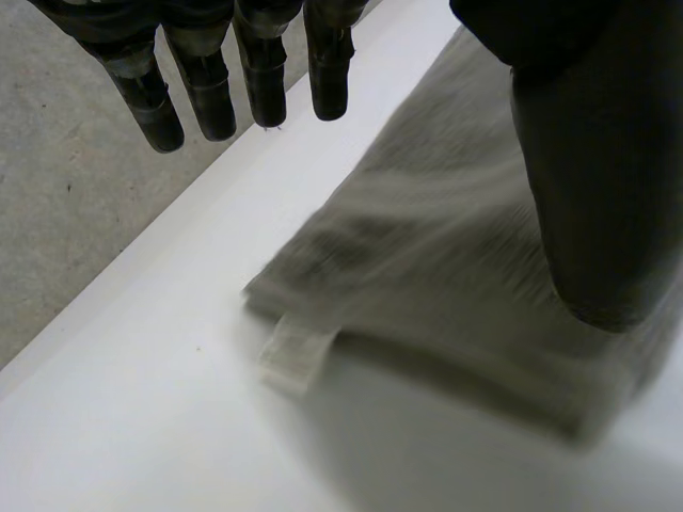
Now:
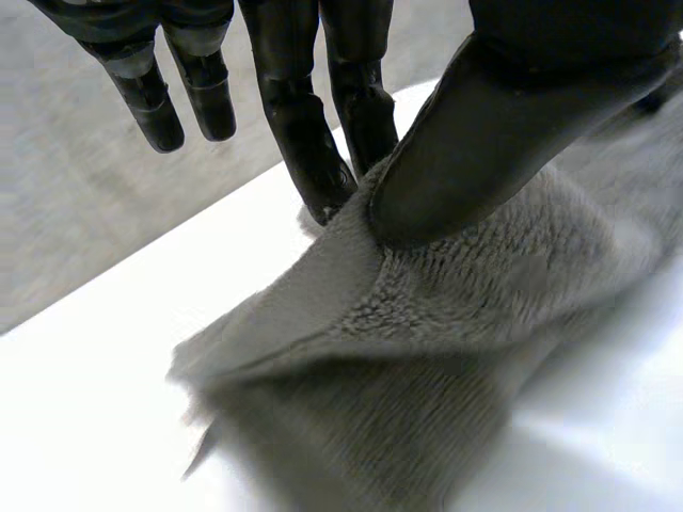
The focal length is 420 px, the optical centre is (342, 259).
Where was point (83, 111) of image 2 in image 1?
out of view
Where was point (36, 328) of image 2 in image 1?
[182, 209]
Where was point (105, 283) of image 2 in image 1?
[227, 163]
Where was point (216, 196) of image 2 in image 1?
[299, 72]
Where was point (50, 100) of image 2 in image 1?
out of view
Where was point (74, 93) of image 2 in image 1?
out of view
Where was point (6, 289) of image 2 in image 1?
[139, 185]
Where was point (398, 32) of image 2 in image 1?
out of view
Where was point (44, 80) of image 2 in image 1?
out of view
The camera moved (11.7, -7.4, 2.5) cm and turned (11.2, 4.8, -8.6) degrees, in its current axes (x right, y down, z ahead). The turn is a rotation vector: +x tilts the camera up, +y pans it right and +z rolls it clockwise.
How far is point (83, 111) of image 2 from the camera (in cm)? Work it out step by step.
In image 1: out of view, so can't triangulate
Estimated depth ≈ 56.6 cm
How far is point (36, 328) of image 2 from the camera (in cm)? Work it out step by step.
In image 1: (182, 209)
Lens distortion: small
With the camera's turn undone = (182, 209) rotated by (-11.2, -4.8, 8.6) degrees = (146, 264)
Disparity in x = 146 - 36 = 110 px
Pixels from centre = 146 - 342 = -196 px
Depth = (focal length * move right - pixels from centre * move ahead) / disparity = (420 * 11.7 - (-196) * 2.5) / 110 = (4914 - (-490)) / 110 = 5404 / 110 = 49.1 cm
